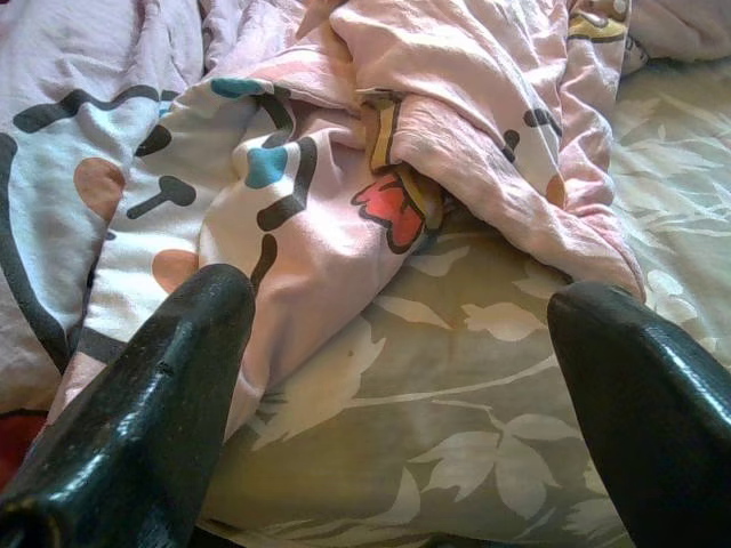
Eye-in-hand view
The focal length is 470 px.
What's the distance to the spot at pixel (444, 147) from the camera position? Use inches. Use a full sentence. The spot at pixel (444, 147) sits 9.4in from the camera.
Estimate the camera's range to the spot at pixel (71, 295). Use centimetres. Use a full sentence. From where the picture was taken, the spot at pixel (71, 295) is about 21.1cm away.
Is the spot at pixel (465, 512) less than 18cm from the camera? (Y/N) N
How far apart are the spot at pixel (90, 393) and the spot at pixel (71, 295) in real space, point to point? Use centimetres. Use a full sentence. The Euclidean distance from the spot at pixel (90, 393) to the spot at pixel (71, 295) measures 18.0cm.
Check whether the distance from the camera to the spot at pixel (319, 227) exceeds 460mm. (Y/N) N
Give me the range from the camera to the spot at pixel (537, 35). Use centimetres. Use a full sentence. The spot at pixel (537, 35) appears at a camera distance of 32.0cm.
